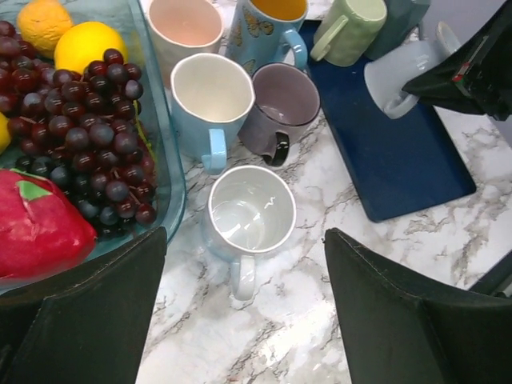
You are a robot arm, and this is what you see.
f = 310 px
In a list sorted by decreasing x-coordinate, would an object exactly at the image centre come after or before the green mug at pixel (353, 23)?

after

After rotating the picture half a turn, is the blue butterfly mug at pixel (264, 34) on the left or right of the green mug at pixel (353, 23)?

right

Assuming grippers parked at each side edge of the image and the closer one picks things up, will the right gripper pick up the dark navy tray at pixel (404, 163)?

yes

